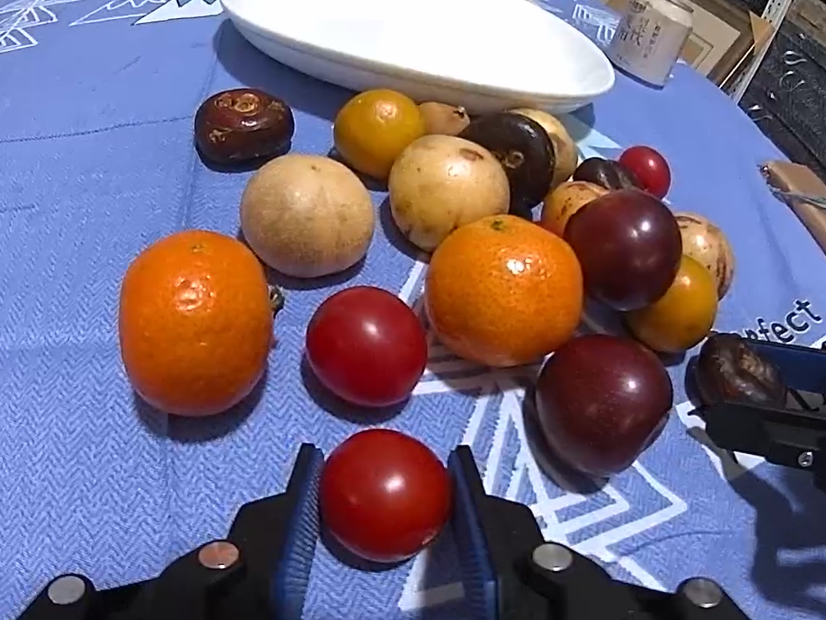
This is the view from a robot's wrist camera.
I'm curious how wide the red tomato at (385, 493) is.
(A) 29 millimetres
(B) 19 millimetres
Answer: A
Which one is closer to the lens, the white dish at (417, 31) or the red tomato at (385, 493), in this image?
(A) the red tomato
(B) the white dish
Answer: A
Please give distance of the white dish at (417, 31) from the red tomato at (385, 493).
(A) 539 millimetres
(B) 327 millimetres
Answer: B
